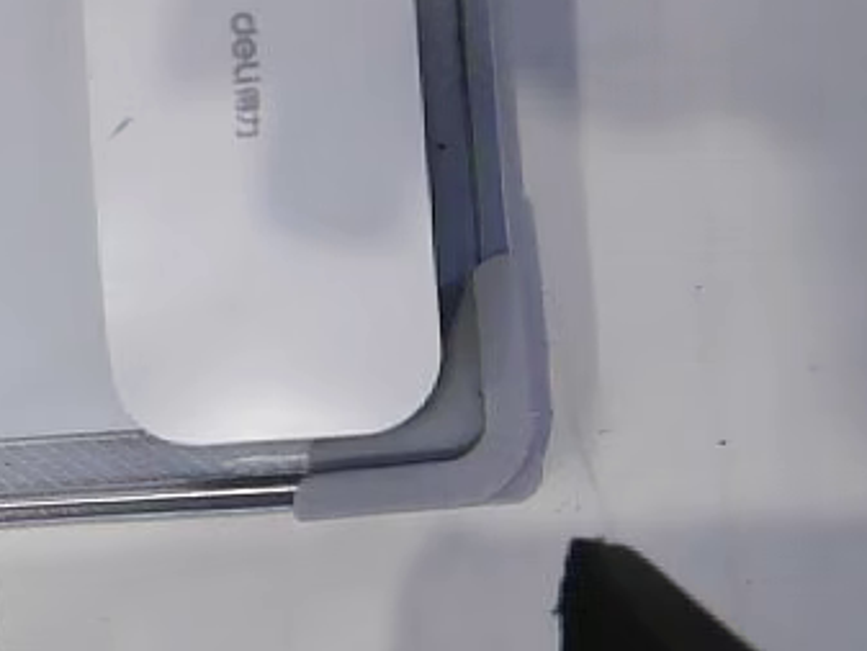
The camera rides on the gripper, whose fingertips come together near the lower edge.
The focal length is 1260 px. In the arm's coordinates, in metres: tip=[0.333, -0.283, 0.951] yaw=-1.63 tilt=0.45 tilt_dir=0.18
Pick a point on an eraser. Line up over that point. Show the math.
Eraser: pixel (258, 99)
Going straight down, the gripper lands at: (327, 496)
Offset right in the picture ≈ -0.011 m
Offset up in the picture ≈ 0.075 m
Picture right, in the arm's axes = (cos(yaw), sin(yaw)) = (cos(-1.63), sin(-1.63)) = (-0.059, -0.998)
Picture up, in the arm's axes = (-sin(yaw), cos(yaw)) = (0.998, -0.059)
Move = offset right · picture right + offset up · picture up = -0.011 · (-0.059, -0.998) + 0.075 · (0.998, -0.059) = (0.075, 0.007) m
New position = tip + move = (0.333, -0.283) + (0.075, 0.007) = (0.408, -0.276) m
Distance to move = √(0.075² + 0.007²) = 0.075 m
Lined up already (within 0.02 m)? 0.075 ≥ 0.02, so no
